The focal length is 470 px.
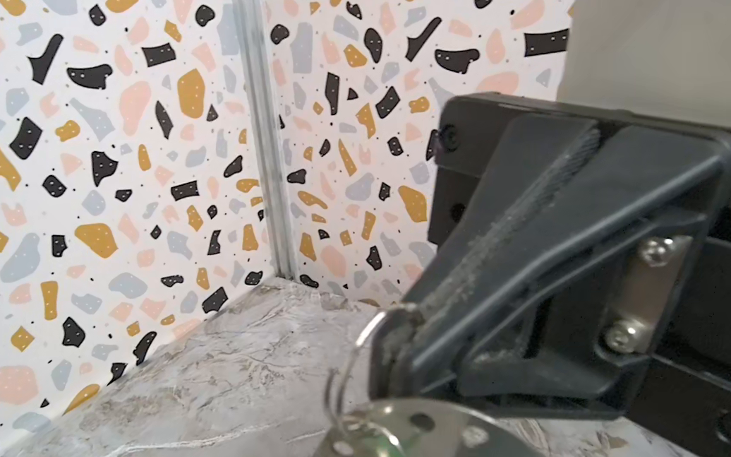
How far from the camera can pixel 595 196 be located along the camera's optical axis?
3.97 inches

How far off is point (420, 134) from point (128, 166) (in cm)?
42.3

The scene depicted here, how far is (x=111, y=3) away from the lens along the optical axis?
0.62 m

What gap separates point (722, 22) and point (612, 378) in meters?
0.07

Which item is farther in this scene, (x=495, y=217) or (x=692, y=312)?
(x=692, y=312)

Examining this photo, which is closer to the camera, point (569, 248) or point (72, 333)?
point (569, 248)

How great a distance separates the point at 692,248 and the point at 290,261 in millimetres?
854

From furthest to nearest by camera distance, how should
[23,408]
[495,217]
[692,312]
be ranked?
[23,408]
[692,312]
[495,217]

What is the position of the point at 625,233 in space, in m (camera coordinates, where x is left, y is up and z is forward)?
(-0.050, -0.002, 0.100)

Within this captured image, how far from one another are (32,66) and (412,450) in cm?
65.4

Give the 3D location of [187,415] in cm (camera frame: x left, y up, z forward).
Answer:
(23.1, -22.6, 56.5)

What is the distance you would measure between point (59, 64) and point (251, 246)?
16.21 inches

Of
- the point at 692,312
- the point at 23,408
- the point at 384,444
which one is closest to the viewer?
the point at 384,444

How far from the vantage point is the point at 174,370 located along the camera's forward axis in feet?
2.13

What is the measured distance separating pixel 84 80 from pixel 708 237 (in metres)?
0.67

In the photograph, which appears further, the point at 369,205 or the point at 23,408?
the point at 369,205

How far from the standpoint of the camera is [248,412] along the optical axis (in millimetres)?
566

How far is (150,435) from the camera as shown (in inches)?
21.07

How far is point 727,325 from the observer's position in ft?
0.39

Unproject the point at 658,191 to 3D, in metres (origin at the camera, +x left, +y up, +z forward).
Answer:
(-0.055, 0.006, 0.100)

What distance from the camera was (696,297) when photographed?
0.12 meters

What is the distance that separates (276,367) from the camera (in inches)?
25.45

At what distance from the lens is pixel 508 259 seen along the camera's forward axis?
0.301 feet
